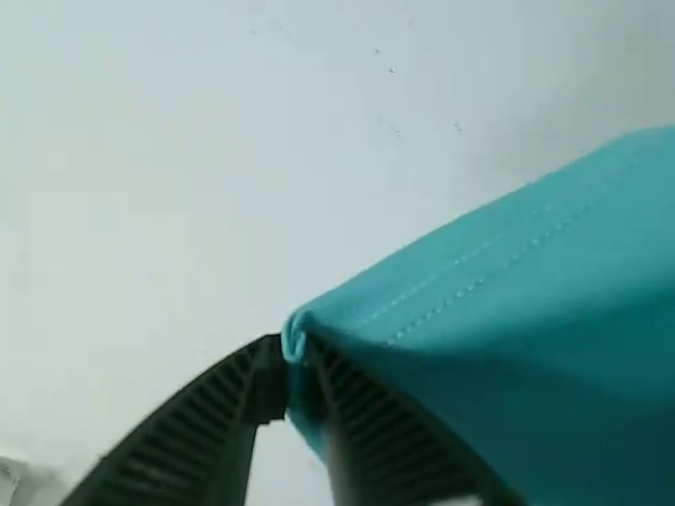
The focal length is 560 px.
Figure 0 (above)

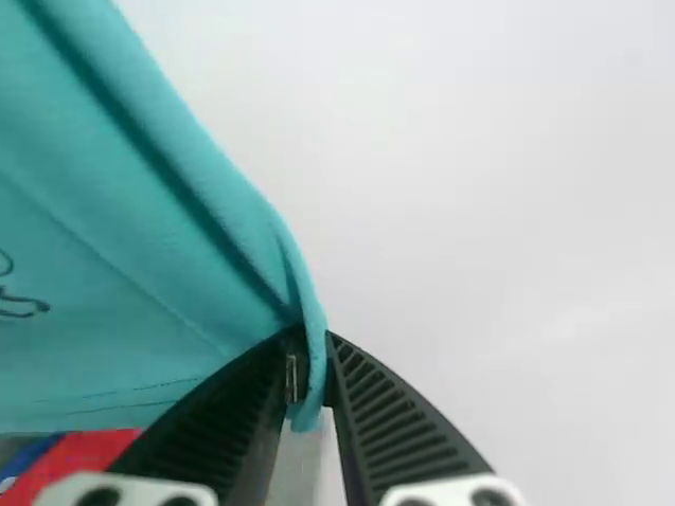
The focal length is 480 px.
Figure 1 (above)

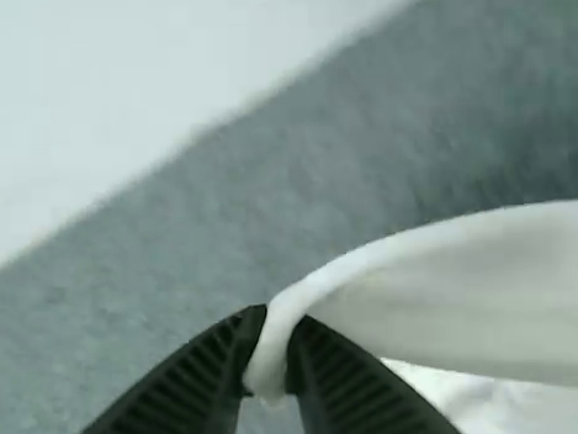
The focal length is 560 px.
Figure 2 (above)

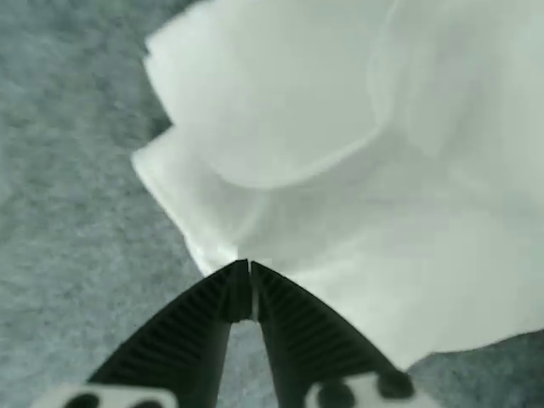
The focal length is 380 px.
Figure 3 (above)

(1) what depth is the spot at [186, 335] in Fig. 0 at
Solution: 14.7 in
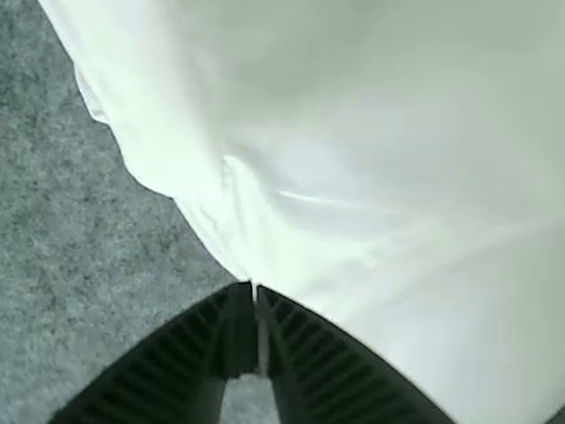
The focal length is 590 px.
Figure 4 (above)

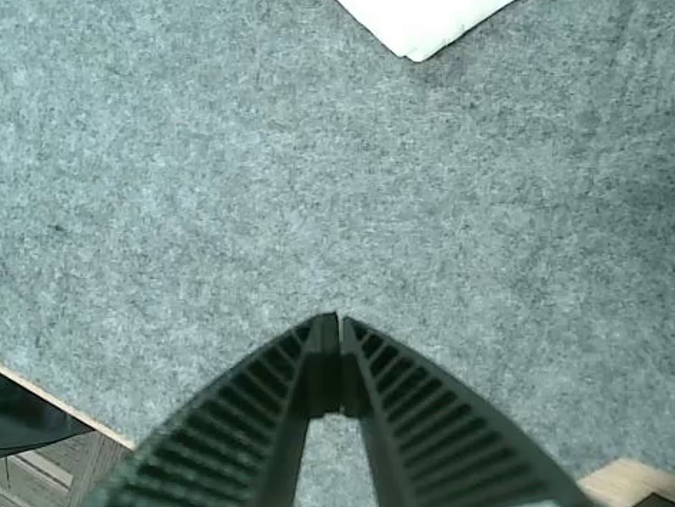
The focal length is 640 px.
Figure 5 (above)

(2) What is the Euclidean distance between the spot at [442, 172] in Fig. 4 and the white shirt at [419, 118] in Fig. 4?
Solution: 0.7 in
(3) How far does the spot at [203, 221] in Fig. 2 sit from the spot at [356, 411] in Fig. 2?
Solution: 13.5 in
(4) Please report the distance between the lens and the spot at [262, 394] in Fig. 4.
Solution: 8.3 in
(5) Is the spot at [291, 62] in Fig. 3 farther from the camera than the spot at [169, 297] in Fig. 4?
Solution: No
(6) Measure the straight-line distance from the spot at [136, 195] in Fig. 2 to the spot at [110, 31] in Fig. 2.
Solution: 5.5 in
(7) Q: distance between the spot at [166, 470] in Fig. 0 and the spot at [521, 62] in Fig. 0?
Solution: 12.0 in
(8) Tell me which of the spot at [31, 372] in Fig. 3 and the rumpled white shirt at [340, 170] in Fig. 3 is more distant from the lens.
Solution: The spot at [31, 372] in Fig. 3
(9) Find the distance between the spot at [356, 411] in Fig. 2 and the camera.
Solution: 3.7 in
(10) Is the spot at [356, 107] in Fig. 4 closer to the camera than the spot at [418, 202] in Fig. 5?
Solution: Yes
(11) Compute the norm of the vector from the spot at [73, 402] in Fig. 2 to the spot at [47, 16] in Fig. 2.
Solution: 10.8 in
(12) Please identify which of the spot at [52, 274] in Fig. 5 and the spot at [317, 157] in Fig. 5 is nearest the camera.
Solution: The spot at [317, 157] in Fig. 5
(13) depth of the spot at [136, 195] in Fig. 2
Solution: 18.3 in
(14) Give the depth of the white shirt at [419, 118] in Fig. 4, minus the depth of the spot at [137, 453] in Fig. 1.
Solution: 3.5 in
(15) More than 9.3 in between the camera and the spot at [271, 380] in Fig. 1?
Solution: No
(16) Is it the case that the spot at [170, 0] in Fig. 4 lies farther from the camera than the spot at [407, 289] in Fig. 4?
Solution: No
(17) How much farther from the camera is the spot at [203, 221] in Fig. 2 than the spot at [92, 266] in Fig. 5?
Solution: 4.3 in
